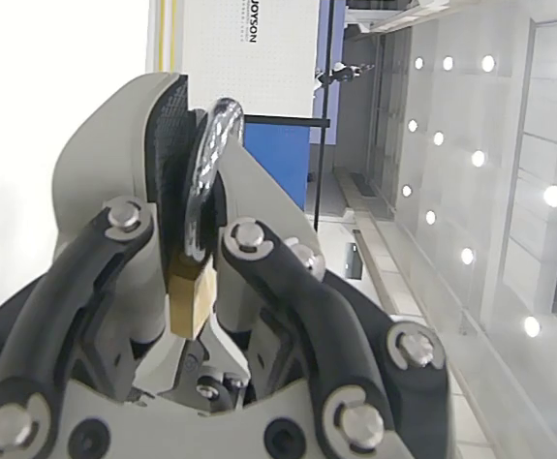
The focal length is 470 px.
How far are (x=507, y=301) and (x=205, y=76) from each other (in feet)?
13.155

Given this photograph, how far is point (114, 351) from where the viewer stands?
9.0 cm

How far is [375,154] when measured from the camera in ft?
24.146

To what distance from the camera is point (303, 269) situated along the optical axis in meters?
0.089

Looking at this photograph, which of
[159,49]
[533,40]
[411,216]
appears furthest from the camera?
[411,216]

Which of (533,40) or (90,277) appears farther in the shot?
(533,40)

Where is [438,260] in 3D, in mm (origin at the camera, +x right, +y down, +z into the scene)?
(2050, 361, 6619)

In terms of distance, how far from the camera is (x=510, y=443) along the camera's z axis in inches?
204.06

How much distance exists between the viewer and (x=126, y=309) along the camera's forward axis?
92 millimetres

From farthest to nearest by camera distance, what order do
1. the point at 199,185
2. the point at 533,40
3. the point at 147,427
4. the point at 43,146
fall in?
1. the point at 533,40
2. the point at 43,146
3. the point at 199,185
4. the point at 147,427

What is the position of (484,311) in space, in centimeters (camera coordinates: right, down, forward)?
(219.0, 84.0, 563.6)

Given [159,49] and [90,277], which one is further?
[159,49]

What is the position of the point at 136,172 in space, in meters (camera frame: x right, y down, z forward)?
(-0.032, -0.012, 0.103)

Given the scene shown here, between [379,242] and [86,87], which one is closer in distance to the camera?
[86,87]

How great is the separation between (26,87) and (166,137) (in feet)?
0.963

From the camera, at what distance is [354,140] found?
287.17 inches

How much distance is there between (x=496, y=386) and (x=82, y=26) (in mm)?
5728

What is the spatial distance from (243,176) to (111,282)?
44mm

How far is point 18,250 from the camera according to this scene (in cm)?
37.3

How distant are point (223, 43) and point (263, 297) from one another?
306.6 cm

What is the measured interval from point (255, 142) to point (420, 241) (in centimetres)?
437.5

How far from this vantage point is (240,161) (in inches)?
4.66

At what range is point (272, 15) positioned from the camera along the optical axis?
282.2 centimetres
